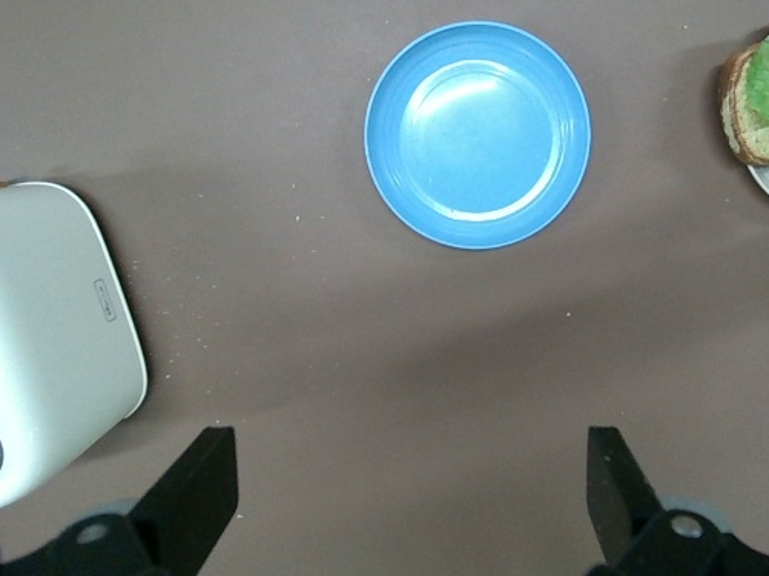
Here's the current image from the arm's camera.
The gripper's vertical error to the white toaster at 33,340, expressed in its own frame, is 1.9 inches down.
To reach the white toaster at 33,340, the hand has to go left.
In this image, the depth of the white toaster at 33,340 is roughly 16.5 inches.
